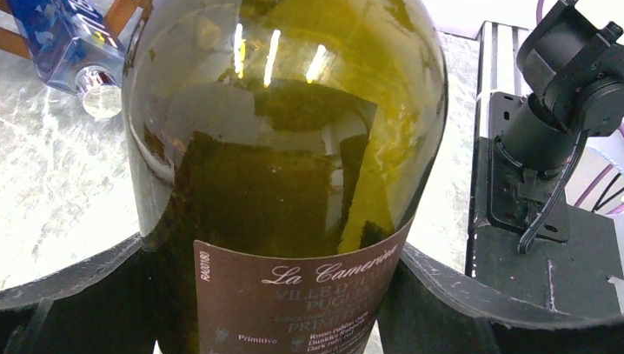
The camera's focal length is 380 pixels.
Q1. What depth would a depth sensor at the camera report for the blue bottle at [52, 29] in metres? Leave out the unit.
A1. 0.311

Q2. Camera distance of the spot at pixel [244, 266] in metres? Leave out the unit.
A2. 0.071

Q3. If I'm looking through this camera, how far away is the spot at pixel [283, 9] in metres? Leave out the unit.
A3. 0.065

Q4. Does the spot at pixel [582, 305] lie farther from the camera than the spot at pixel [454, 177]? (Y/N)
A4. N

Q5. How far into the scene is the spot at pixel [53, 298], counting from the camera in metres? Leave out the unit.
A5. 0.068

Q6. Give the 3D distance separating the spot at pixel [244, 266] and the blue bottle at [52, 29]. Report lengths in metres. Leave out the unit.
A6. 0.351

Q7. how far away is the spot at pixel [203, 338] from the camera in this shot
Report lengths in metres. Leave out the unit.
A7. 0.086

